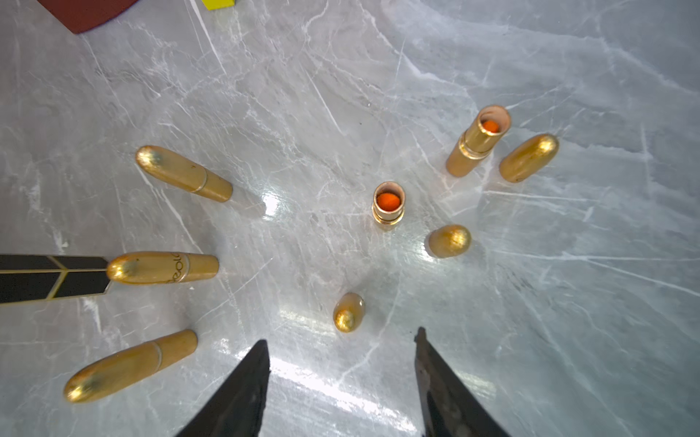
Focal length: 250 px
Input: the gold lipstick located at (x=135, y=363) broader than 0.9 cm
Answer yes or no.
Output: yes
